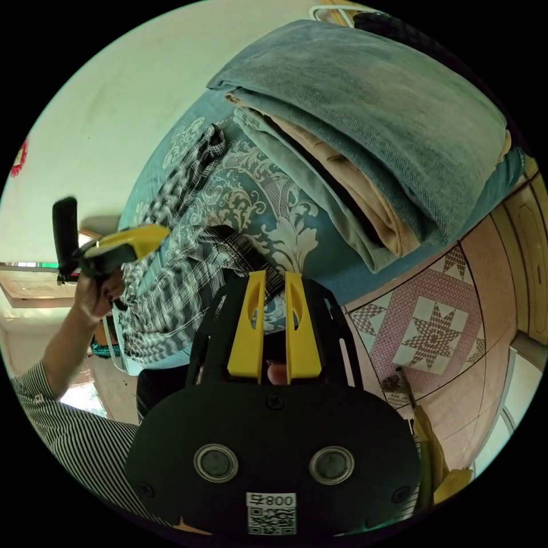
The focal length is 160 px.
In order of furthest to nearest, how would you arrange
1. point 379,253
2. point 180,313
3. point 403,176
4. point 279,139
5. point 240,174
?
point 180,313
point 240,174
point 279,139
point 379,253
point 403,176

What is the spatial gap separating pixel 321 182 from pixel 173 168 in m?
0.47

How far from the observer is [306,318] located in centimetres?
8.2

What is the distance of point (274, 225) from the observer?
0.20 m

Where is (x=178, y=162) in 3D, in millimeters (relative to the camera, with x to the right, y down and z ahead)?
(-282, -342, 336)

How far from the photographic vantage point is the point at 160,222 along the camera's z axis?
1.154 feet

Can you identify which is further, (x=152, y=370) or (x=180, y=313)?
(x=152, y=370)

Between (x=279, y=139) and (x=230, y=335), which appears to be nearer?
(x=230, y=335)

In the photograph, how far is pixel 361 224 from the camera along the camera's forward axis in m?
0.12

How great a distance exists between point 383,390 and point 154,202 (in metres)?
1.21

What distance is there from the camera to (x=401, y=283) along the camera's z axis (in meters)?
0.55

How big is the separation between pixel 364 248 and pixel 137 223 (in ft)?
2.45

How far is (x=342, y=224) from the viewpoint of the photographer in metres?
0.15

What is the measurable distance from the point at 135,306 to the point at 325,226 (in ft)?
2.21

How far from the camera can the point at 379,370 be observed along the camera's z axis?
0.58m

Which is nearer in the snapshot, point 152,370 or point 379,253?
point 379,253

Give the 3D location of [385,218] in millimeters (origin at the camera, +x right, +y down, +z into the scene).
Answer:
(71, -41, 86)

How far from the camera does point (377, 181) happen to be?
6.6 centimetres

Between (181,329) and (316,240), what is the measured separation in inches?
12.02

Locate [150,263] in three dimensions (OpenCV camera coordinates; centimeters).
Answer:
(-36.8, -5.3, 38.7)

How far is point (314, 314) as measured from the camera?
0.08 meters

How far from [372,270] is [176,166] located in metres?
0.54

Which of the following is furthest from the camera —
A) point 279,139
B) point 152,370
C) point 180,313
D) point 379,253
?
point 152,370
